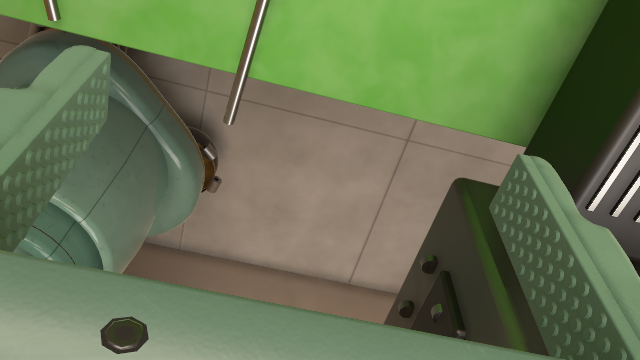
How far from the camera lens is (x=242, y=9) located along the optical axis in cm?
43.1

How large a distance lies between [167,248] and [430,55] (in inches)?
49.23

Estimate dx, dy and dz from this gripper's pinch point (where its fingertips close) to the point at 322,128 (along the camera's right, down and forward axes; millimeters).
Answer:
(7, -113, 1194)

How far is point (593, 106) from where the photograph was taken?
40.7cm

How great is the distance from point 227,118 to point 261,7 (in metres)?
0.10

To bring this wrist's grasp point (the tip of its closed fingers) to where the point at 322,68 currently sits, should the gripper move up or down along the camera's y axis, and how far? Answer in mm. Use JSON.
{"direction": "up", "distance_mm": 80}

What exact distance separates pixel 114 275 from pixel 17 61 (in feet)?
3.54

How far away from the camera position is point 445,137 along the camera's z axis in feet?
4.46

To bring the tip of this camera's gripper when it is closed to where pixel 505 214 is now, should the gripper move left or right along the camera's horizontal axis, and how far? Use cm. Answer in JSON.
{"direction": "right", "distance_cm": 5.3}

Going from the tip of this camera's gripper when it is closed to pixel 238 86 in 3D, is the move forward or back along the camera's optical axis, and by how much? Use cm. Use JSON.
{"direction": "forward", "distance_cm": 30.8}

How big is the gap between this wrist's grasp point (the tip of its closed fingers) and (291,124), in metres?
1.20

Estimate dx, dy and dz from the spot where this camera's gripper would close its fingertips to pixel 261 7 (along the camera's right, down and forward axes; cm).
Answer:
(-4.4, -12.0, 27.2)

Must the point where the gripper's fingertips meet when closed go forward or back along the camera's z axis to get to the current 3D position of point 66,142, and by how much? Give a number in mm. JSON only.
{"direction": "back", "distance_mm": 32}

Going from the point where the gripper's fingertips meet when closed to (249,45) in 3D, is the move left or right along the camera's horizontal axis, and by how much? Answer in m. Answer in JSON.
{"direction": "left", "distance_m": 0.055}

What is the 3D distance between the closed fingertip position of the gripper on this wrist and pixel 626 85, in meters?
0.31

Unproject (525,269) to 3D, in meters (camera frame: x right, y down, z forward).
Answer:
(0.051, 0.022, 0.137)

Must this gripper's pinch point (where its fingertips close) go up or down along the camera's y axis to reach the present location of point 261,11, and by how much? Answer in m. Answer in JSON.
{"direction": "up", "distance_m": 0.118}

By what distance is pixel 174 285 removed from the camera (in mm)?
65

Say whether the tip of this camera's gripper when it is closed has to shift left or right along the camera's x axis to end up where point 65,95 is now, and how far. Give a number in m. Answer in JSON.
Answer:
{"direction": "left", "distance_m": 0.053}

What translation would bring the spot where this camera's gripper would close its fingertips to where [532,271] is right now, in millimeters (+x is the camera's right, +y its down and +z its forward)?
(52, 34, -19)
